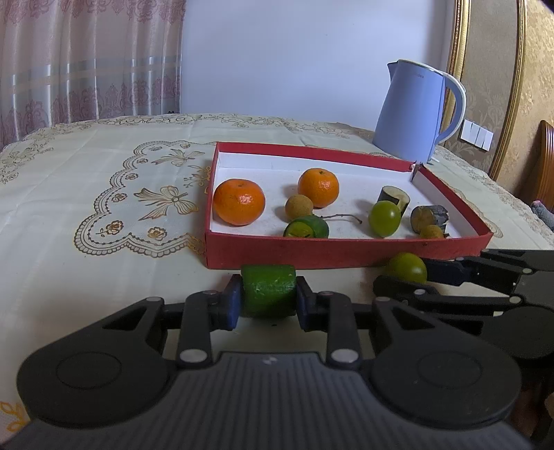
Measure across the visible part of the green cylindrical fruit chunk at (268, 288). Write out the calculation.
Actual size ≈ 3.1 cm
Edges: (268, 264), (268, 317)
Size in the image = 317 - 264 = 53 px
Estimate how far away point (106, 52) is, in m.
0.651
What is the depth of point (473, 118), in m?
0.773
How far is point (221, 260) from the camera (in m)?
0.178
